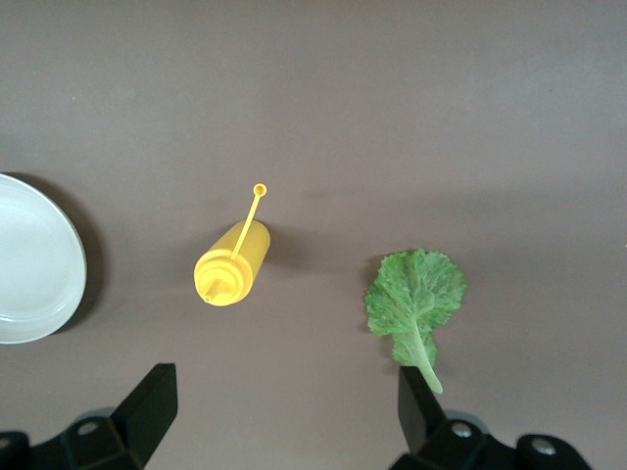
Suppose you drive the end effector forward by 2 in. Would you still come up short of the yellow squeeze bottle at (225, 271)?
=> Yep
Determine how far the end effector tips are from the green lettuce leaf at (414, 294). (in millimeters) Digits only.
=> 302
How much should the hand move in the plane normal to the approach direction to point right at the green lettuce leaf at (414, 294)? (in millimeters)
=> 128 right and 38 down
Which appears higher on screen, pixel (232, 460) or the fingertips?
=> The fingertips
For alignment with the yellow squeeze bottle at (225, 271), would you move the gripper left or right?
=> left
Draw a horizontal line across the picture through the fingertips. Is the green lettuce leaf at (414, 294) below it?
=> Nope
